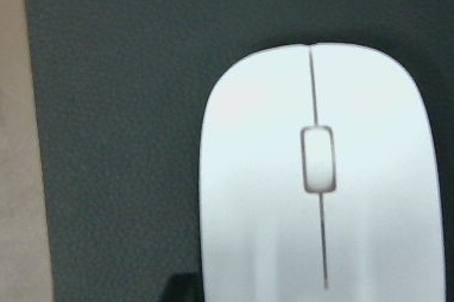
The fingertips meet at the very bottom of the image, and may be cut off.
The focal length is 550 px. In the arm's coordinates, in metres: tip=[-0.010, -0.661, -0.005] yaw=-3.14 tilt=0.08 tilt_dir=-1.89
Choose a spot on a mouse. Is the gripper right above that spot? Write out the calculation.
Mouse: pixel (323, 265)
Where the gripper would land: (331, 294)
Offset right in the image ~ -0.004 m
Offset up in the image ~ 0.018 m
Image right, in the arm's axes = (cos(yaw), sin(yaw)) = (cos(-3.14), sin(-3.14)) = (-1.000, -0.002)
Image up, in the arm's axes = (-sin(yaw), cos(yaw)) = (0.002, -1.000)
Move = offset right * image right + offset up * image up = -0.004 * (-1.000, -0.002) + 0.018 * (0.002, -1.000) = (0.004, -0.018) m
Goal = tip + move = (-0.010, -0.661) + (0.004, -0.018) = (-0.006, -0.679) m
Length of the move = sqrt(0.004**2 + (-0.018)**2) = 0.018 m
Lined up (within 0.02 m)? 0.018 < 0.02, so yes
